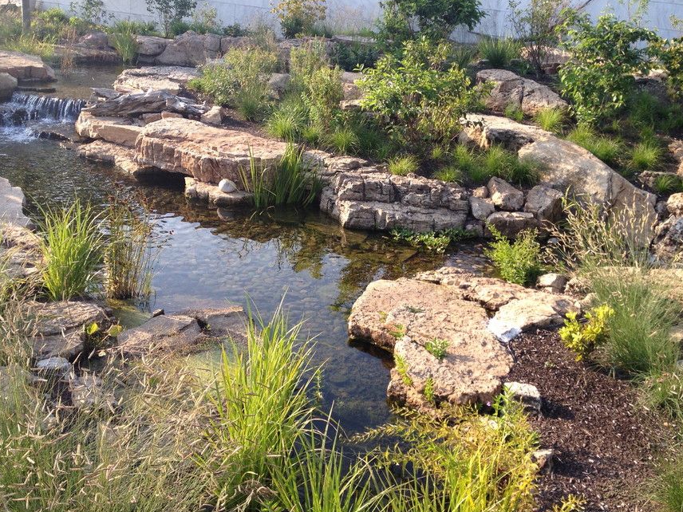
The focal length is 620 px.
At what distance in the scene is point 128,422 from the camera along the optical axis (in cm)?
233

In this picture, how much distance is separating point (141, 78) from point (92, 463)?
464 inches

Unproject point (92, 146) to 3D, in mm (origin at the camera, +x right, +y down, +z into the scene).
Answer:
(-3885, -1714, 9652)

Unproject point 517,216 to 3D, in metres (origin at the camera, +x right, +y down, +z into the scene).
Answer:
(2.20, -0.49, 7.80)

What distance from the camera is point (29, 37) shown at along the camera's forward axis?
1582 centimetres

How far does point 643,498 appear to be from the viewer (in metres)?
3.25

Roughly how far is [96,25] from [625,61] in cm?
1555

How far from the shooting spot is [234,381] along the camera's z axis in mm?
3370

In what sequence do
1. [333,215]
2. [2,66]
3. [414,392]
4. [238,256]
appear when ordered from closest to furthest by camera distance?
1. [414,392]
2. [238,256]
3. [333,215]
4. [2,66]

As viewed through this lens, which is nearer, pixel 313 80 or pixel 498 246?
pixel 498 246

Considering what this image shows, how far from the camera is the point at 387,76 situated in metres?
8.81

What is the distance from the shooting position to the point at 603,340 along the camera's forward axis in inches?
180

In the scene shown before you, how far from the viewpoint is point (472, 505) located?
2.72 meters

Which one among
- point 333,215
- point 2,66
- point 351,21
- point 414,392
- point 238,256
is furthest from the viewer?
point 351,21

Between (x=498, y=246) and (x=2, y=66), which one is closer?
(x=498, y=246)

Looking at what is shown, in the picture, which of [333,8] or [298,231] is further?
[333,8]

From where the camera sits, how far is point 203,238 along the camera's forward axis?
23.5ft

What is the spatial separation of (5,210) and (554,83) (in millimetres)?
9068

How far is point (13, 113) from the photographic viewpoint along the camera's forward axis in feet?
36.4

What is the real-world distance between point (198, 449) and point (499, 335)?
2.93m

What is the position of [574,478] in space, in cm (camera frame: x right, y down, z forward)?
(130, 125, 348)

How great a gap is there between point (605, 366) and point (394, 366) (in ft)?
5.06

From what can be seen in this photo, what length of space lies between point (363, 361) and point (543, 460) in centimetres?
179
